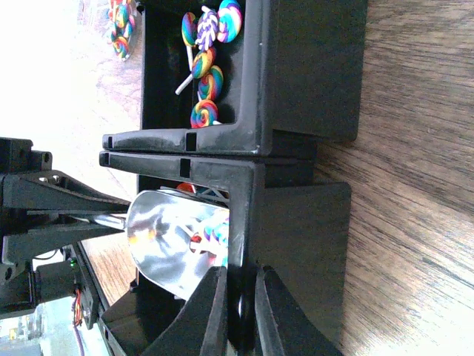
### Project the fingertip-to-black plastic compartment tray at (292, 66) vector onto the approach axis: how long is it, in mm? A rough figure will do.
Approximately 37 mm.

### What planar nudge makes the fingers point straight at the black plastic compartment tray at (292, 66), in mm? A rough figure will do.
Right: 18 mm, then up: 64 mm.

